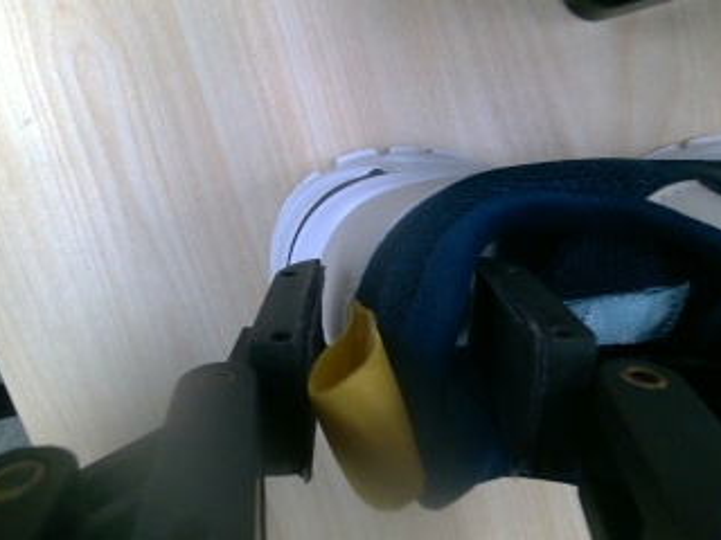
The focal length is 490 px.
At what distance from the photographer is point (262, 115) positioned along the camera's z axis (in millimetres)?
170

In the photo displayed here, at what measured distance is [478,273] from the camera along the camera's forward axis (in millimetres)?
96

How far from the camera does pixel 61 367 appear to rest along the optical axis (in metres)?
0.184

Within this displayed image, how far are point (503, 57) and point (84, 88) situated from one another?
14.4cm

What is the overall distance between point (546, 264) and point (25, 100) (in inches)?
6.97

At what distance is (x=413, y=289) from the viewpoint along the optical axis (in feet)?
0.280

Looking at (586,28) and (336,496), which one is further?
(336,496)

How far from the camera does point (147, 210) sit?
17.4 cm

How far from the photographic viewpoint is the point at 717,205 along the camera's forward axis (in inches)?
3.78

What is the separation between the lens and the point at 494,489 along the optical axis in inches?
7.79

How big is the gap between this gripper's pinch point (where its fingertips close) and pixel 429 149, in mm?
80

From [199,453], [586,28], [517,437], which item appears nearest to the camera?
[199,453]

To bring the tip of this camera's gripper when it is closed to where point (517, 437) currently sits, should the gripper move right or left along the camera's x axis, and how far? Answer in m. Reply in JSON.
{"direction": "right", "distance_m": 0.018}

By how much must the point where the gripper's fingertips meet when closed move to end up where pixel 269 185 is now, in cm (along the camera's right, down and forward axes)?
(-4.0, -3.6, 6.2)

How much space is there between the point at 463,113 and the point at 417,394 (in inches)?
4.67

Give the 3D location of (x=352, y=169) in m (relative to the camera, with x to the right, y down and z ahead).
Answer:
(-0.003, -0.035, 0.169)

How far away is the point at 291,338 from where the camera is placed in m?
0.076

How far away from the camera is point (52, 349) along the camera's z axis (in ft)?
0.600

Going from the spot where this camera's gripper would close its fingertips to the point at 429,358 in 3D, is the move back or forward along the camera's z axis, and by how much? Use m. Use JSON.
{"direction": "back", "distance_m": 0.028}

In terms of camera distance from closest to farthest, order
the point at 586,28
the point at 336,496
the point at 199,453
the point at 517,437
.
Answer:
the point at 199,453 → the point at 517,437 → the point at 586,28 → the point at 336,496

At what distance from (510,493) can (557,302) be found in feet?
0.483

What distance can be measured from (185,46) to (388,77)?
7.0cm

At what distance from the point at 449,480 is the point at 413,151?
0.116 meters

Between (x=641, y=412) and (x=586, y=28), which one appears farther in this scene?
(x=586, y=28)

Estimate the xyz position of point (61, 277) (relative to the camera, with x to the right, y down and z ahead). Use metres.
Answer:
(-0.110, 0.003, 0.178)

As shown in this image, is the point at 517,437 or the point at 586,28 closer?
the point at 517,437

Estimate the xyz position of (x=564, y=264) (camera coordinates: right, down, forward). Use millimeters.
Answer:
(45, -1, 107)
